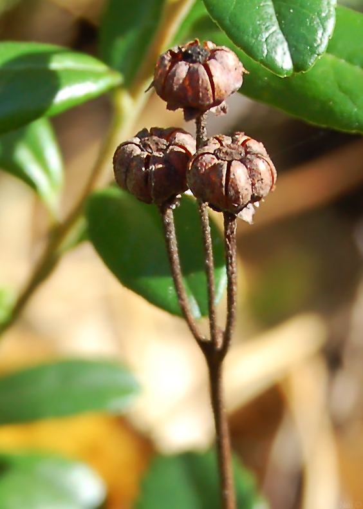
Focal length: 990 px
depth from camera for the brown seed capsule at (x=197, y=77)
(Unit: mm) Approximately 64 mm.
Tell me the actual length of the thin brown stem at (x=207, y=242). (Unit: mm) Approximately 16 mm.
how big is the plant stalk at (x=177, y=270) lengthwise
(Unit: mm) Approximately 10 mm.
